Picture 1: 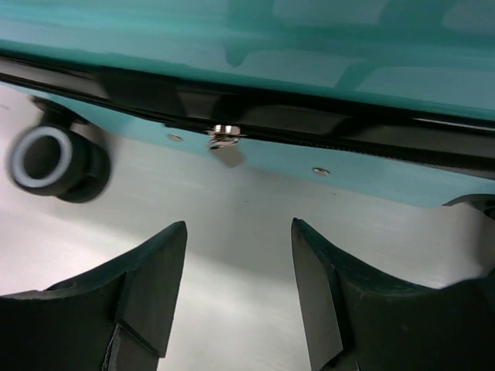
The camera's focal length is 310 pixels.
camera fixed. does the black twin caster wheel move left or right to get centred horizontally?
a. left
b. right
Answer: b
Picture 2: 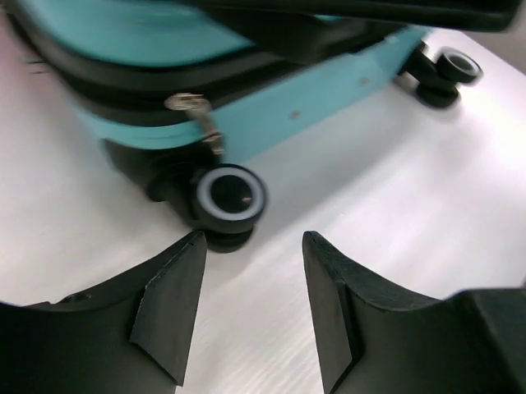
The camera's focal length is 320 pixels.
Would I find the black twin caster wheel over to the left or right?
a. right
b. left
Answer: a
